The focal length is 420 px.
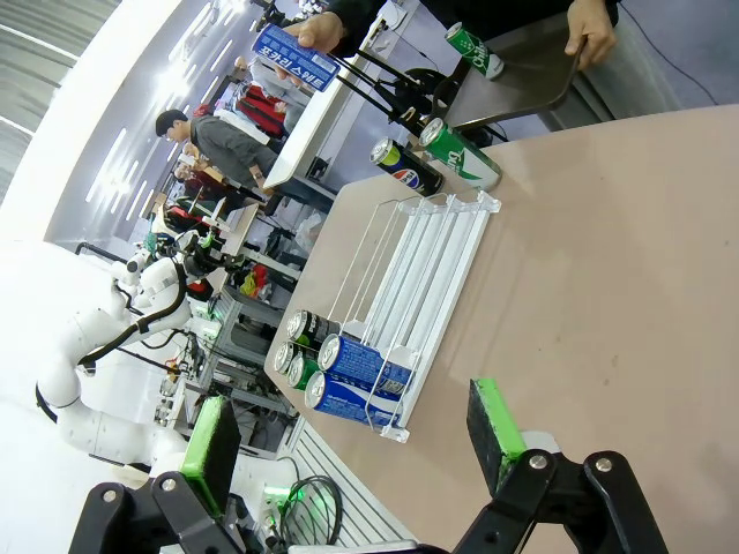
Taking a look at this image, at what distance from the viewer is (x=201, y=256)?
3.122ft

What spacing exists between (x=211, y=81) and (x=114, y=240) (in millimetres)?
2184

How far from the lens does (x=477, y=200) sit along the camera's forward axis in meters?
0.607

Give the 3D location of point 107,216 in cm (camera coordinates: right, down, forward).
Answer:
(-298.9, -80.3, 411.1)

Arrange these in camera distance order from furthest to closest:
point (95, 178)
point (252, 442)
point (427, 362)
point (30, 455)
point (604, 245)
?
point (95, 178) → point (252, 442) → point (30, 455) → point (427, 362) → point (604, 245)

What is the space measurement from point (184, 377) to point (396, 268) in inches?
100.36

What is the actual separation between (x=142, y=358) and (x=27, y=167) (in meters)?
2.312

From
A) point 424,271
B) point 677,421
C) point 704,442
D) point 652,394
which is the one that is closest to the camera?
point 704,442

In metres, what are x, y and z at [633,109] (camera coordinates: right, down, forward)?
(0.607, -0.410, 0.773)

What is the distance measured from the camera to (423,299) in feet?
2.157

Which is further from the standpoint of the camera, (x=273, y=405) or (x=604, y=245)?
(x=273, y=405)

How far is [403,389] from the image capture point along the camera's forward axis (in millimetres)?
589

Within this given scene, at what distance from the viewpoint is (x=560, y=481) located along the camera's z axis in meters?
0.094

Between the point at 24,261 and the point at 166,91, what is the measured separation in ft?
7.580

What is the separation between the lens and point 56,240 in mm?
3402

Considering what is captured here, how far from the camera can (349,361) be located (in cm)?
53.8

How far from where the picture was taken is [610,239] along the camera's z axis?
414 millimetres

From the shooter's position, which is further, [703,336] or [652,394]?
[652,394]

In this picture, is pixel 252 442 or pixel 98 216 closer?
pixel 252 442

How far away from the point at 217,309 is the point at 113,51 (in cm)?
296.4

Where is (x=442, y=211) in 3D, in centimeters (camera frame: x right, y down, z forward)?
(12.6, -12.9, 70.9)

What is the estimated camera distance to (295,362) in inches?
24.55

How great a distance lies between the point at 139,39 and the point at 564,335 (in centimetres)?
465.4
